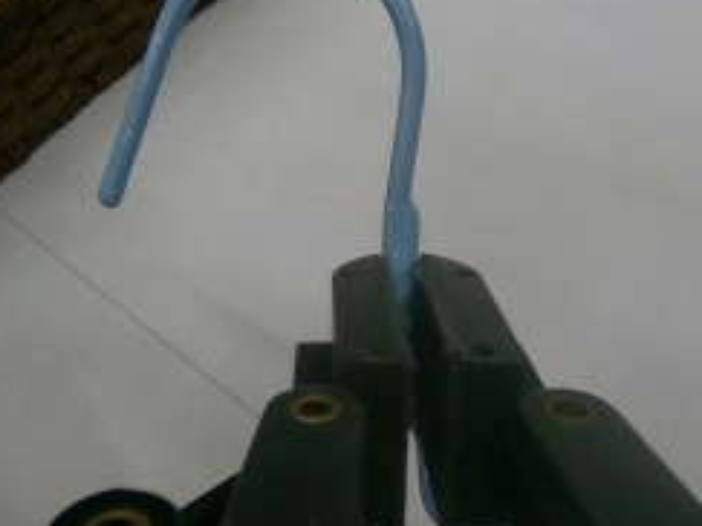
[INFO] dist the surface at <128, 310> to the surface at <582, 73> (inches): 7.7
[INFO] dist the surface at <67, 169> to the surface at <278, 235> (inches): 4.3
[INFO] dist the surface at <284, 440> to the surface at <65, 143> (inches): 10.1
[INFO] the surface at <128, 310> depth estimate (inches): 8.8
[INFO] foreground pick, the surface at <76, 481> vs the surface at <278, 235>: surface at <76, 481>
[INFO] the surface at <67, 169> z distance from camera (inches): 10.6
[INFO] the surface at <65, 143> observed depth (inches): 11.0
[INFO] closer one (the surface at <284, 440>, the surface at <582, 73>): surface at <284, 440>
